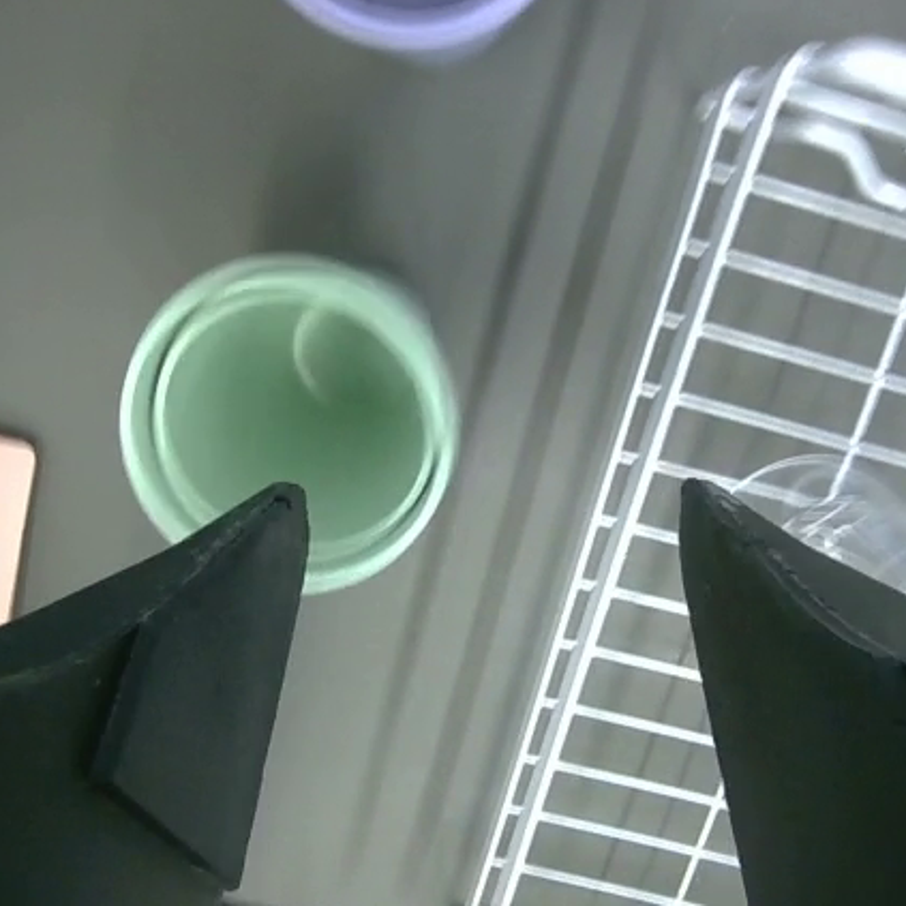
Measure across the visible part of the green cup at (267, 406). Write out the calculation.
True size ≈ 8.8 cm
Edges: (133, 355), (447, 474)
Apparent size = √((447 - 133)² + (474 - 355)²) = 336 px
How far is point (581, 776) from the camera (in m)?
0.390
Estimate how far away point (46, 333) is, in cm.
34.1
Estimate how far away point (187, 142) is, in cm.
32.4
